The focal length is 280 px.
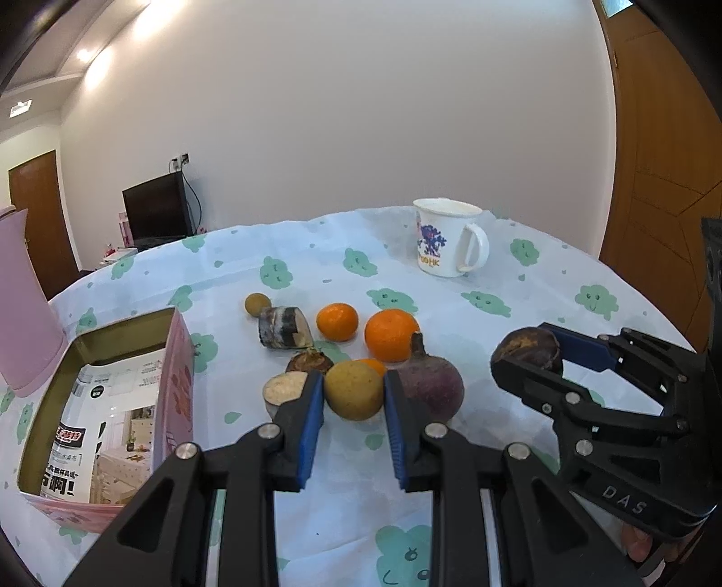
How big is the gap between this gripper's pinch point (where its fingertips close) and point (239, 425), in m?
0.10

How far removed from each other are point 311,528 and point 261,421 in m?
0.09

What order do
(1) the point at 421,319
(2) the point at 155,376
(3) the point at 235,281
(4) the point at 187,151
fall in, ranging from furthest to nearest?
(4) the point at 187,151 > (3) the point at 235,281 > (1) the point at 421,319 > (2) the point at 155,376

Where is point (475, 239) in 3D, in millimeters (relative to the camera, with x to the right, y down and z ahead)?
(155, -89, 319)

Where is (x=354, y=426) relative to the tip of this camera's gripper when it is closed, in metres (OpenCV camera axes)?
(0.000, 0.045, 0.045)

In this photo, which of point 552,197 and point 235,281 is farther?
point 552,197

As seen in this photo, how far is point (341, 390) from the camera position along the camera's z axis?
0.11 m

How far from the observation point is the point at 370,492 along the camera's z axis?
13.4 cm

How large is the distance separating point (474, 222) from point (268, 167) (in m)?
1.31

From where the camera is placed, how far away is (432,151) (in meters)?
1.06

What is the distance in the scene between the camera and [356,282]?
355 millimetres

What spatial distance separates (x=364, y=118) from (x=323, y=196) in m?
0.45

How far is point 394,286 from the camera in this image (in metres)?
0.34

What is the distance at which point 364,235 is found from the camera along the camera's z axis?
1.386ft

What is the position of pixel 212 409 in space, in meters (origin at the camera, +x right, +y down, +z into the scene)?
(-0.110, 0.078, 0.183)

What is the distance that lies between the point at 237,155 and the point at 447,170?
1.12 meters

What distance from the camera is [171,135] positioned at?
126.5cm

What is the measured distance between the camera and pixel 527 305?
0.983ft

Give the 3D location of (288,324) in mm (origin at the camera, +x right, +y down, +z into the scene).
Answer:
(-55, 13, 226)

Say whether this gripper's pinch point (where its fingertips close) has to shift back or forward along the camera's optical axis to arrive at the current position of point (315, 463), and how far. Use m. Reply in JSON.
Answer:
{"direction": "forward", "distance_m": 0.021}

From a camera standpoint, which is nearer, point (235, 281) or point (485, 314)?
point (485, 314)

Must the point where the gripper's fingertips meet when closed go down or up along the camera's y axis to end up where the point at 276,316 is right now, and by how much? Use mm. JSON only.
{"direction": "up", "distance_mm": 29}

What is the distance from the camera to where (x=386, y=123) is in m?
1.05

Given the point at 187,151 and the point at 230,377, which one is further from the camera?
the point at 187,151

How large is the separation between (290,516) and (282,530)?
0.01 m

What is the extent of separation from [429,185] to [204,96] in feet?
4.68

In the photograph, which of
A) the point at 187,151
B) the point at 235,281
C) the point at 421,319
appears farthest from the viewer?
the point at 187,151
